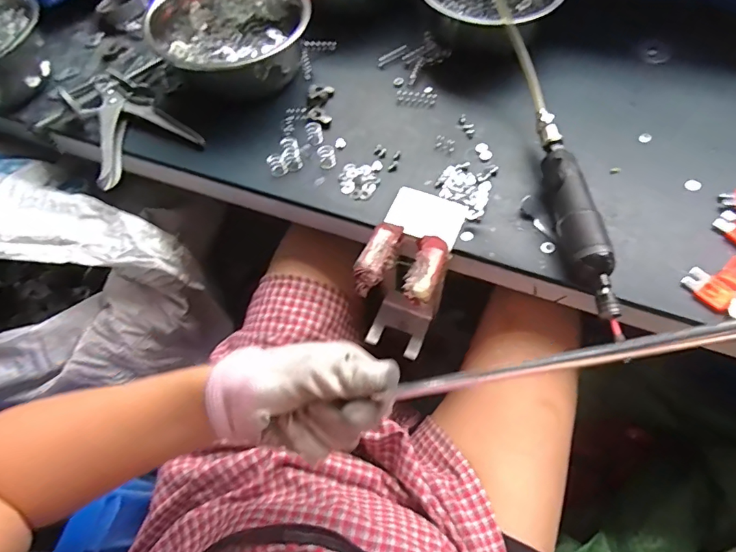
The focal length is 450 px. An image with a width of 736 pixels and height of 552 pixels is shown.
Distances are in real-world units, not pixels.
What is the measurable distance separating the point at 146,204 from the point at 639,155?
0.631 metres

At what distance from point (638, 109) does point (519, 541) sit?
1.646 feet

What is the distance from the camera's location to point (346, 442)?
0.981ft

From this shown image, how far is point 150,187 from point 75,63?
17.1 centimetres

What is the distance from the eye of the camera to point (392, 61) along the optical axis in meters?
0.575

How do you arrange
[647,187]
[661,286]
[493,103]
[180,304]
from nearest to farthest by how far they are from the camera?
[661,286]
[647,187]
[493,103]
[180,304]

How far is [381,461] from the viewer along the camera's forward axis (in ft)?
1.484

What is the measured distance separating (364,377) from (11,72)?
56.7cm

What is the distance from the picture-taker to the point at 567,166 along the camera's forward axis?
1.406 ft

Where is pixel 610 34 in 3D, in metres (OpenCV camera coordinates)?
(0.318, -0.316, 0.565)

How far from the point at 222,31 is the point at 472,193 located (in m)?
0.378

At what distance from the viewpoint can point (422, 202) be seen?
475 mm

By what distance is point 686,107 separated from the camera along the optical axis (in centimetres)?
52.0

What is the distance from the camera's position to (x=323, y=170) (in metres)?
0.507

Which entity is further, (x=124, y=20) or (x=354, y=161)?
(x=124, y=20)

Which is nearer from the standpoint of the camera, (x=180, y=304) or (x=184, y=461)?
(x=184, y=461)

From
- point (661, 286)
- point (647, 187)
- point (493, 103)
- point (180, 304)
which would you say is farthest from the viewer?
point (180, 304)

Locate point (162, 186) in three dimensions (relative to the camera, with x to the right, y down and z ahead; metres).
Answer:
(-0.281, -0.123, 0.652)

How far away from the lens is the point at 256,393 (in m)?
0.292

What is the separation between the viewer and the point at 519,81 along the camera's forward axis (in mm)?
517

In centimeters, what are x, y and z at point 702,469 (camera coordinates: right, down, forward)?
(45.9, 26.6, 58.1)

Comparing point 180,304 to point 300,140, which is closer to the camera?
point 300,140

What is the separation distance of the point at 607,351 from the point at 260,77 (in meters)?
0.498
